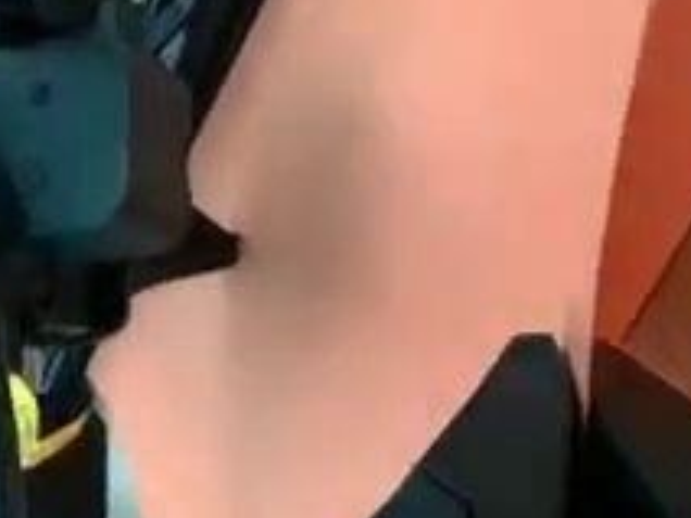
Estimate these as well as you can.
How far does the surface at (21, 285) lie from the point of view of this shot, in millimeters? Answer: 270 mm.
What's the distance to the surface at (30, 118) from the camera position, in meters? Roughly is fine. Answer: 0.26 m.
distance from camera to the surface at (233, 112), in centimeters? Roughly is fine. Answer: 40 cm.
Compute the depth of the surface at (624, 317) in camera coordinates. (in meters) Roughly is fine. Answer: 0.22 m.
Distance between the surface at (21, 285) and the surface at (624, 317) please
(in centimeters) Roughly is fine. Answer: 15 cm.
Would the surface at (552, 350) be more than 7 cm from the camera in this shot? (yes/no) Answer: Yes.
